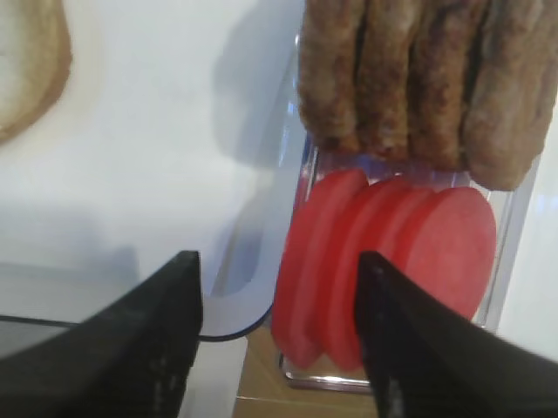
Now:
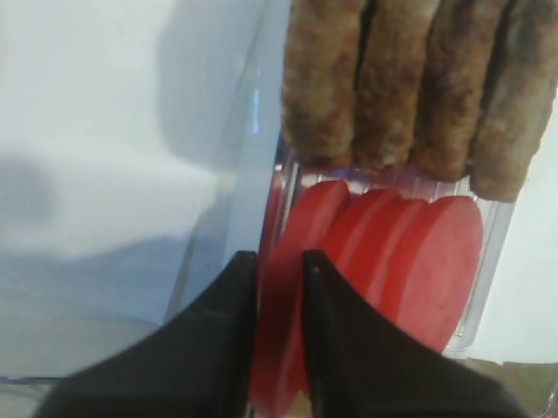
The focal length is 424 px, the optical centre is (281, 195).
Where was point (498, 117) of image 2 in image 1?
[479, 109]
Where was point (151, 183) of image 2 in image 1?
[205, 177]
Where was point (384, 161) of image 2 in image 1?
[384, 144]
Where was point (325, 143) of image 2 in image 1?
[332, 125]
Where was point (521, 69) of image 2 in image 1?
[493, 69]
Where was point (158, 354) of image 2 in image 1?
on the gripper
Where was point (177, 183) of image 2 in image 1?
[225, 177]
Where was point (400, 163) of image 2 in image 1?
[399, 147]
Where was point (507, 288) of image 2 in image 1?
[527, 285]
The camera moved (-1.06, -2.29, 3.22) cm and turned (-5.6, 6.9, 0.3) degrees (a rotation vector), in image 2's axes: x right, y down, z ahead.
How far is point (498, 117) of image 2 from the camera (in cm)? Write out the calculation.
Match in image 1: (479, 109)
Lens distortion: small
Corrected for the turn = (479, 109) rotated by (5.6, -6.9, -0.3) degrees = (423, 69)
Shift in x = 423 − 498 = -75 px
Pixels from centre = 423 − 281 = 142 px
Depth = (focal length × move right − pixels from centre × move ahead) ÷ shift = (424 × (-1.06) − 142 × 3.22) ÷ (-75) = (-449.44 − 457.24) ÷ (-75) = -906.68 ÷ (-75) = 12.1 cm
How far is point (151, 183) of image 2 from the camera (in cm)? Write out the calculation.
Match in image 1: (205, 177)
Lens distortion: small
Corrected for the turn = (205, 177) rotated by (5.6, -6.9, -0.3) degrees = (150, 135)
Shift in y = 135 − 183 = -48 px
Pixels from centre = 135 − 195 = -60 px
Depth = (focal length × move down − pixels from centre × move ahead) ÷ shift = (424 × (-2.29) − (-60) × 3.22) ÷ (-48) = (-970.96 − (-193.2)) ÷ (-48) = -777.76 ÷ (-48) = 16.2 cm
